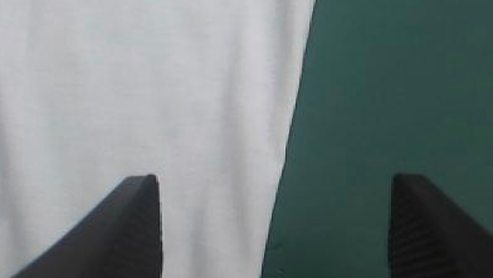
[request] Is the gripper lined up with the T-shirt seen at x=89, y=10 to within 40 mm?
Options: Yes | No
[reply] No
